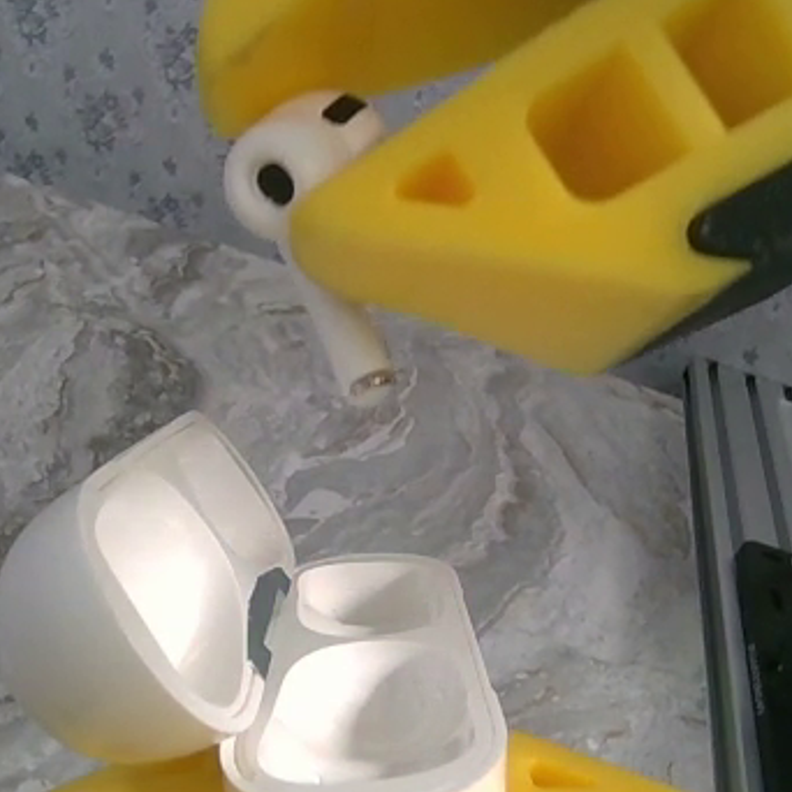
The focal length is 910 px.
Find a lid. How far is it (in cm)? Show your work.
Position in the image: (112, 656)
Edge pixels: (68, 494), (239, 730)
Apparent size = sqrt((239 - 68)^2 + (730 - 494)^2) = 291 px
Real size: about 2.2 cm
Distance from the camera = focal length * real size / apparent size = 910 * 2.2 / 291 = 6.9 cm
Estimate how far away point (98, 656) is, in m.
0.07
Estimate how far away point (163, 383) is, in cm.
51.1
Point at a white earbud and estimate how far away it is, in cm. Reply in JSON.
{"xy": [309, 154], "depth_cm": 7.5}
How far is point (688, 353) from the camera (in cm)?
68.6
